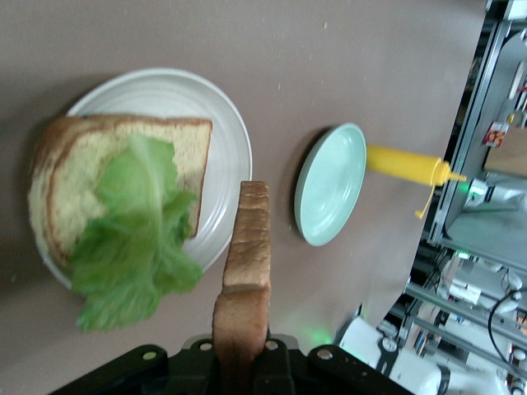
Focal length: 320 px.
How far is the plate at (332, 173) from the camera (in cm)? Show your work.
Real span ≈ 19.9 cm
Edge pixels: (311, 243), (347, 124)
Apparent span = √((347 − 311)² + (243 − 124)²) = 124 px
Distance = focal length × real span ÷ apparent span = 320 × 19.9 ÷ 124 = 51.4 cm
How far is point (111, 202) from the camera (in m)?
0.219
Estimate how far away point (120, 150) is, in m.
0.217
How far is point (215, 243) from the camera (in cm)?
34.5
